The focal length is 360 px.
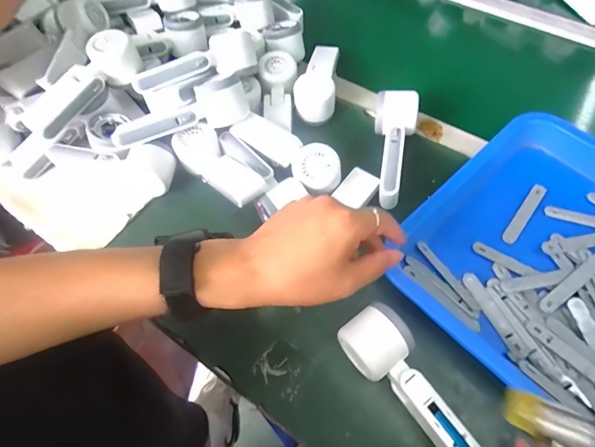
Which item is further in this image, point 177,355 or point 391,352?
point 177,355

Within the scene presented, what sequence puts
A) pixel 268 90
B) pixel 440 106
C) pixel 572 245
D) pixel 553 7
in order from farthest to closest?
pixel 440 106, pixel 553 7, pixel 268 90, pixel 572 245

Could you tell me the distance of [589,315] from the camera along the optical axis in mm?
367

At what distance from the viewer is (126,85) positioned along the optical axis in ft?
1.648

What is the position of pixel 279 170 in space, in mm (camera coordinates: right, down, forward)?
(-24, -69, 467)

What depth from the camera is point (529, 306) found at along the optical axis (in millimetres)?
379

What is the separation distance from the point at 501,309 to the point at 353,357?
0.559ft

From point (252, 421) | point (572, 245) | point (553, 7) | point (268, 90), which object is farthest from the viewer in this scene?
point (252, 421)

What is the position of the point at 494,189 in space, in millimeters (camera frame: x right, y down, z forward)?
(252, -44, 458)

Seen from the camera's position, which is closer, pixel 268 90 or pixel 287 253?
pixel 287 253

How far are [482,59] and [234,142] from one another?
2.295 ft

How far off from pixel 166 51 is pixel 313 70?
23.5cm

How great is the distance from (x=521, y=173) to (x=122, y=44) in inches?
21.58

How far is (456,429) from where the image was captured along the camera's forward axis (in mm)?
304

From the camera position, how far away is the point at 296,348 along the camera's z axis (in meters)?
0.380

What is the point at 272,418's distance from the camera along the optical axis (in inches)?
13.84

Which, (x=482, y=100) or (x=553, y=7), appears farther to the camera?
(x=482, y=100)

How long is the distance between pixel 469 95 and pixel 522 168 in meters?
0.517

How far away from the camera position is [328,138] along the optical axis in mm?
571

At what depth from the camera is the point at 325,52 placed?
582 mm

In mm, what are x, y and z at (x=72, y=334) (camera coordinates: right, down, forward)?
(-162, 80, 259)

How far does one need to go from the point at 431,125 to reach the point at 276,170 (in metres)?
0.243

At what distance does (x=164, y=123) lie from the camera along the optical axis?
443 mm
